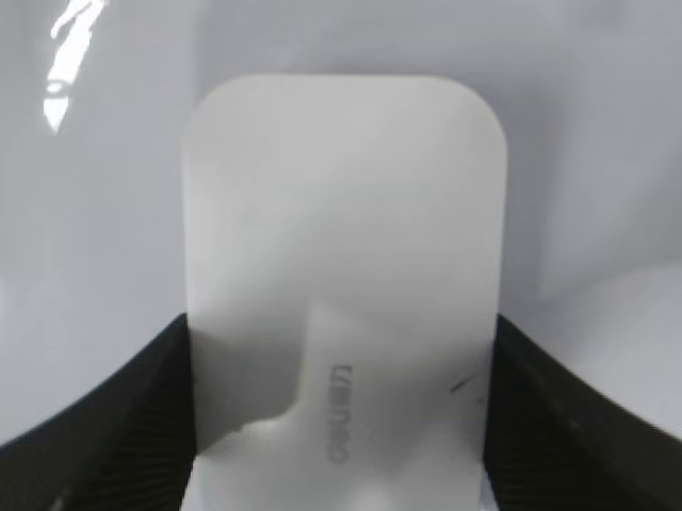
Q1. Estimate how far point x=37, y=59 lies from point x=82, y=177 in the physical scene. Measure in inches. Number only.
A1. 1.1

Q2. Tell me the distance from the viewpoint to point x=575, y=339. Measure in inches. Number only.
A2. 5.1

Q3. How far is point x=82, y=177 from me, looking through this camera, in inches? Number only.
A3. 5.1

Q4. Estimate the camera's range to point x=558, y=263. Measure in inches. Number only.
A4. 4.9

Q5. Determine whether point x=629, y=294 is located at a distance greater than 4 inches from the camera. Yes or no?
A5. yes

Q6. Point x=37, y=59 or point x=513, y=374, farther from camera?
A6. point x=37, y=59

